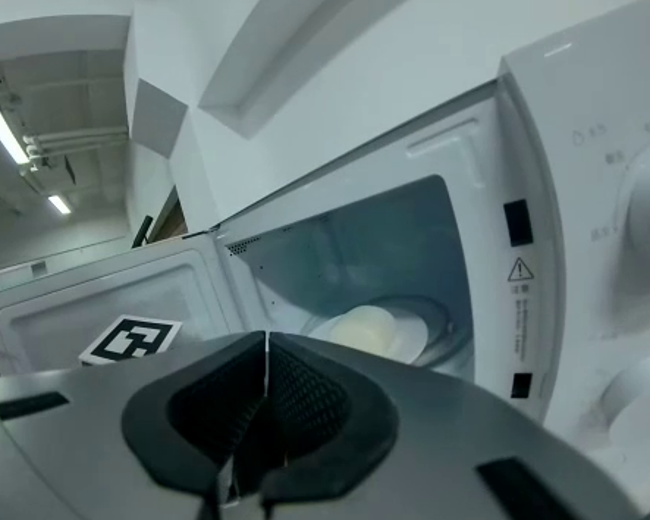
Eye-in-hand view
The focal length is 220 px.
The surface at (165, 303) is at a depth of 10 in.
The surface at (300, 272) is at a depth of 17 in.
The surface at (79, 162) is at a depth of 84 in.
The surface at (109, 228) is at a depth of 155 in.
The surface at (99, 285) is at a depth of 7 in.
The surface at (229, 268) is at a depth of 12 in.
